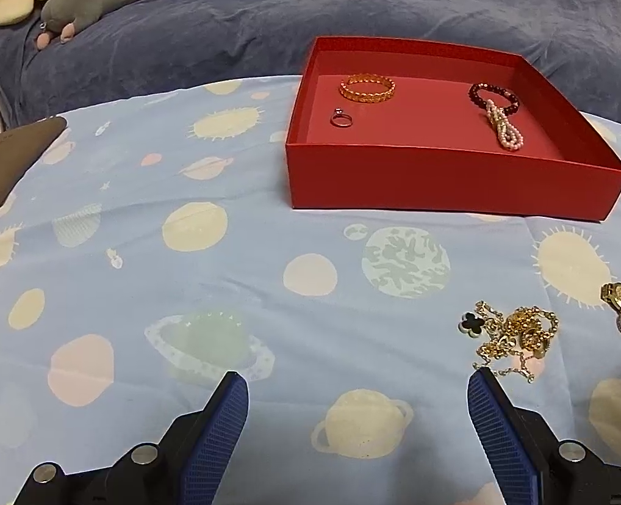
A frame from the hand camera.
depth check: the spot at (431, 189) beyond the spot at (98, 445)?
yes
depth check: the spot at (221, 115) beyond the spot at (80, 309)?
yes
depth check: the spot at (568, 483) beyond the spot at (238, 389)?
no
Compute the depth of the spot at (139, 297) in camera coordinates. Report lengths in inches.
The z-distance from the camera to the spot at (139, 297) is 8.0 inches.
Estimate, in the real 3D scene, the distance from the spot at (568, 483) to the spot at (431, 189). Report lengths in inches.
The spot at (568, 483) and the spot at (431, 189) sit about 7.7 inches from each other.
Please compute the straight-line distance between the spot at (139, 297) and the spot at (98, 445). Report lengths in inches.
The segment joining the spot at (139, 297) and the spot at (98, 445) has a length of 3.5 inches.
